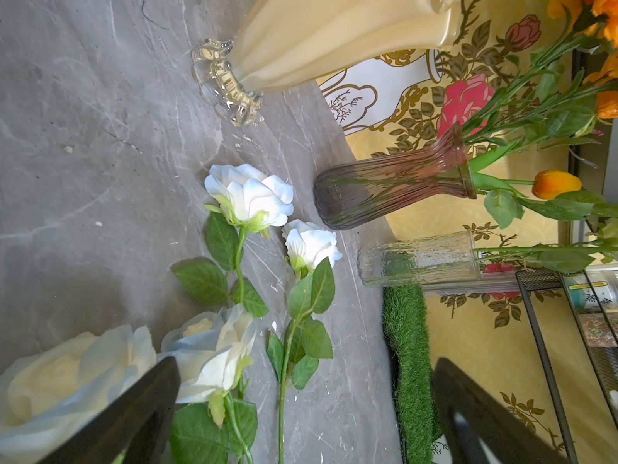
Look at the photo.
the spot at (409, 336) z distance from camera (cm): 58.0
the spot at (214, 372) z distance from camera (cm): 17.6
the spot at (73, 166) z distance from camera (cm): 17.1
